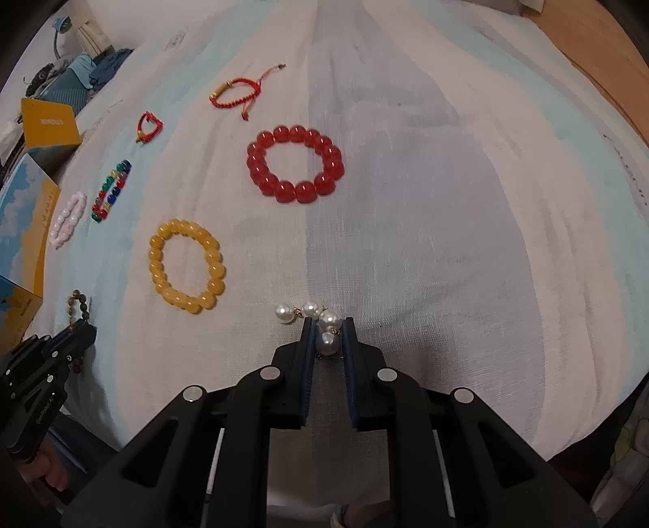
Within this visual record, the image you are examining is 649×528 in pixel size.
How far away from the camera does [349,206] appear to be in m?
0.15

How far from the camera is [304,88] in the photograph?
0.21 m

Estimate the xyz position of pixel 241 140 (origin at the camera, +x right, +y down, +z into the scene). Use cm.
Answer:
(-7.6, -10.4, 18.2)

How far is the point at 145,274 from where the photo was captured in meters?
0.14

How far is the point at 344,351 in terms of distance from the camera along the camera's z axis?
10.1 cm

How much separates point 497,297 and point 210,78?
42.5cm

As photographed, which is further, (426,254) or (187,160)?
(187,160)

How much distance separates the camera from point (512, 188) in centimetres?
15.0

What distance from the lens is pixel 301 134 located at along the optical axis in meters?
0.17

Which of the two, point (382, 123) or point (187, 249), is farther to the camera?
point (382, 123)

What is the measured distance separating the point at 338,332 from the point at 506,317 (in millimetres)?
100

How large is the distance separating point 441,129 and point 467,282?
13.3cm

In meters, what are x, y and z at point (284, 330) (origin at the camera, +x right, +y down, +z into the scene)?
(-0.025, 0.035, 0.127)

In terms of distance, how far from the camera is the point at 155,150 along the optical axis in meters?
0.19

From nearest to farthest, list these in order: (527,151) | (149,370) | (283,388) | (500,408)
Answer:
(283,388), (500,408), (149,370), (527,151)

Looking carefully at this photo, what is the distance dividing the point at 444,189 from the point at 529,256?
0.08m

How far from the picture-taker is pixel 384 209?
149 mm

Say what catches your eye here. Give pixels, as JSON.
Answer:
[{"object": "yellow bead bracelet", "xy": [188, 266]}, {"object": "red bead bracelet", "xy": [295, 165]}]
